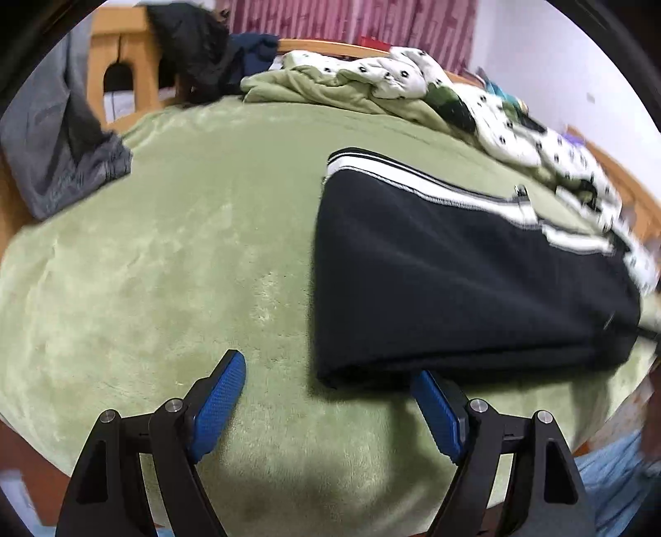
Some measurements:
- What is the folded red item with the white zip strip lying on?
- It's black, not red, and it's lying on the green bed cover.
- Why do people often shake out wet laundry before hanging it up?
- Shaking it out helps reduce wrinkles and lets it dry more evenly.
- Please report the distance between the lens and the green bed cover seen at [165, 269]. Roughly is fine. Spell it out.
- fifteen centimetres
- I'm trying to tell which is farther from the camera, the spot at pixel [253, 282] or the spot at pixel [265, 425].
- the spot at pixel [253, 282]
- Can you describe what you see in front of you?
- I see a bed with a light green cover and a wooden frame, with a folded black item with a white zip strip lying on it. Clothes hang over the frame on the left, and a white blanket with dark markings is bunched along the far edge. My two gripper fingers with blue pads are at the bottom of the view.
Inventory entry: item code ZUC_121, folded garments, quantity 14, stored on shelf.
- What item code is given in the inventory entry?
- ZUC_121
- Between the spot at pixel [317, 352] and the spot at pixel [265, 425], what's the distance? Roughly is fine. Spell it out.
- four centimetres
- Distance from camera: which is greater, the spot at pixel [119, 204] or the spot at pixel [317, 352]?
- the spot at pixel [119, 204]
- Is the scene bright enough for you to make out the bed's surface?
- Yes, the bed is well lit and its soft surface is clearly visible.
